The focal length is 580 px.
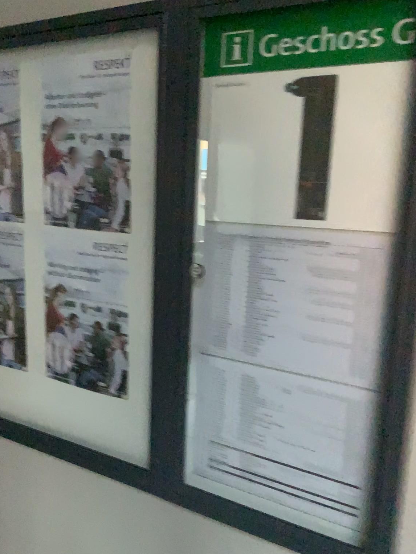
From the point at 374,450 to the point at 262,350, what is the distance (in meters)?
0.30

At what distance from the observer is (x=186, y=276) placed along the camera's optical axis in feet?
4.23

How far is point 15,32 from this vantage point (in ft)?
4.95

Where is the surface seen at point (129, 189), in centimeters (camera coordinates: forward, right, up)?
(140, -19, 21)

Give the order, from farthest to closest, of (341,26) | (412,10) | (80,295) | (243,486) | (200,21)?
1. (80,295)
2. (243,486)
3. (200,21)
4. (341,26)
5. (412,10)

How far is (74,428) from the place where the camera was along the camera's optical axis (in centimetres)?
160

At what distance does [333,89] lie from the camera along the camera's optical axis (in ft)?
3.66

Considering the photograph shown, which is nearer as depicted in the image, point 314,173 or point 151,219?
point 314,173

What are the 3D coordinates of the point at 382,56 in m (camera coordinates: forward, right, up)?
(1.06, 0.31, 0.40)

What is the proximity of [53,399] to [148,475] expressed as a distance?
0.39 metres

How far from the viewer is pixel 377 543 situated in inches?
45.2

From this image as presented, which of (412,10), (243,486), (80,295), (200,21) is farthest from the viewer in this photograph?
(80,295)

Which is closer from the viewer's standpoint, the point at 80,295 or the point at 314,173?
the point at 314,173

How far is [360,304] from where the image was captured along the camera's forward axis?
113 centimetres

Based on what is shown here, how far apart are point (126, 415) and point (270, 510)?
44cm

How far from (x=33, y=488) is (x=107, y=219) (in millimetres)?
884

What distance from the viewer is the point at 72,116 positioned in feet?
4.81

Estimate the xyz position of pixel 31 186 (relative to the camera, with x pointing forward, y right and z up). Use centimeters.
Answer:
(157, -48, 25)

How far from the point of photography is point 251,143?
122cm

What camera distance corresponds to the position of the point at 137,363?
1448mm

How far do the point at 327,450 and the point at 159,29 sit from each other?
0.97 metres

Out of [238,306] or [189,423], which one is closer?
[238,306]

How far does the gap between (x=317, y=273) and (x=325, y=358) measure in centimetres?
17
